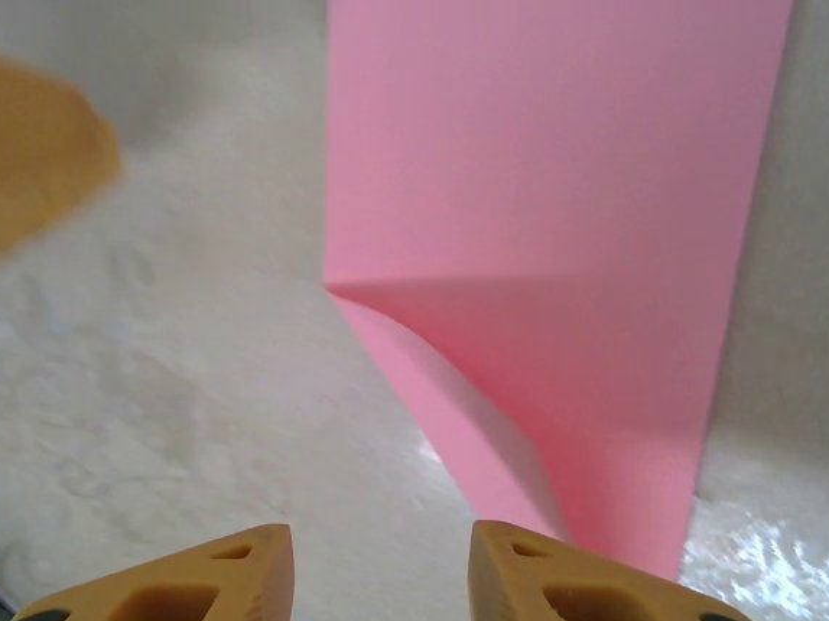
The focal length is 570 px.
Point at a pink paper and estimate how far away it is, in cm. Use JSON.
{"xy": [545, 162], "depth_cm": 11.9}
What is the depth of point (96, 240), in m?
0.23
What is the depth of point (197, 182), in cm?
18.4
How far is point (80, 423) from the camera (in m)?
0.27
